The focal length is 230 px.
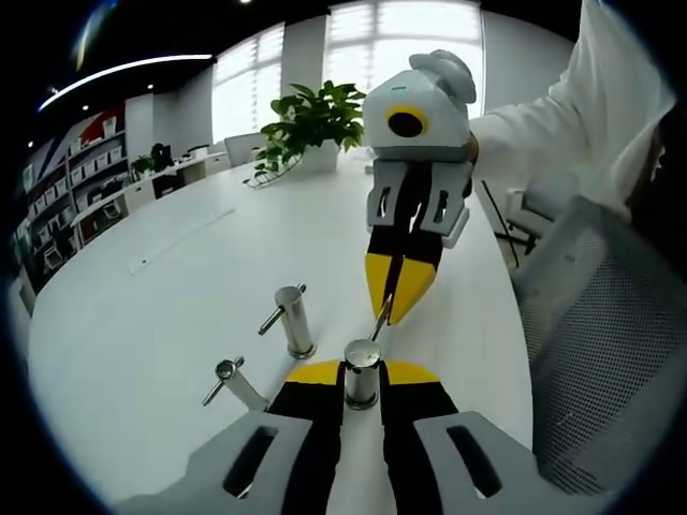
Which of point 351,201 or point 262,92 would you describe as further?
point 262,92

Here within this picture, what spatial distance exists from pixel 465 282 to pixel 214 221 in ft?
1.611

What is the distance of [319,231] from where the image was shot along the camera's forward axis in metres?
0.378

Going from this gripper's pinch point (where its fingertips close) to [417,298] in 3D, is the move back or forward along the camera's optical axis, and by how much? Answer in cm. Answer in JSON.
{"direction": "forward", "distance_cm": 3.3}

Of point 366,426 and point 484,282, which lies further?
point 484,282

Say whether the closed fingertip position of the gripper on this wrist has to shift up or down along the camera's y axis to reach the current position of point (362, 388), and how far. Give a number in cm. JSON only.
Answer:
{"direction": "down", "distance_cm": 2.2}

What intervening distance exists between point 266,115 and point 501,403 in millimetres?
3568

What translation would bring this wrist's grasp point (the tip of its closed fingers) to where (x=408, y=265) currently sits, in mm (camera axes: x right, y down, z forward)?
(30, -56, 34)

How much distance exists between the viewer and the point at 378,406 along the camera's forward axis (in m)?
0.144

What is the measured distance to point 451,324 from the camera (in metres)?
0.213

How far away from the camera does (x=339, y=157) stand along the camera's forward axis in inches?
45.99

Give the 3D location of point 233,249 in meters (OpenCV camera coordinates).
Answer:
(-0.199, -0.019, 0.323)

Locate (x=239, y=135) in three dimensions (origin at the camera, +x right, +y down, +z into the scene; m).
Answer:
(-0.862, -0.917, 1.303)

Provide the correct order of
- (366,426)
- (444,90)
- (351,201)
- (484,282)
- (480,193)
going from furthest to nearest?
(480,193) → (351,201) → (484,282) → (366,426) → (444,90)

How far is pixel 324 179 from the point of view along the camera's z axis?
702 millimetres

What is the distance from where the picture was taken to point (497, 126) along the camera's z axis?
0.585 ft

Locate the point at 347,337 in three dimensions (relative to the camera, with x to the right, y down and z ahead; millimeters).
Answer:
(-10, 70, 200)

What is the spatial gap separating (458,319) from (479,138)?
18.8 cm

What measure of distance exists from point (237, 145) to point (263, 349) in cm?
164.0

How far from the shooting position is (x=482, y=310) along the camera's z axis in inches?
8.97

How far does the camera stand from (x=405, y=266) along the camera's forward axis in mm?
150

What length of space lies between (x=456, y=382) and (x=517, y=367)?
0.071 meters

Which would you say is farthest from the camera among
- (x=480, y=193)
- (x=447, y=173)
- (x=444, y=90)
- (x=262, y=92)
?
(x=262, y=92)

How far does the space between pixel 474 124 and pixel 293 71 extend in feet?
10.011

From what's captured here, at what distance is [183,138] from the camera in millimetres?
3284

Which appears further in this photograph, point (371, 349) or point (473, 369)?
point (473, 369)

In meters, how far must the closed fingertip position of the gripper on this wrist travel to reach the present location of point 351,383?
0.021
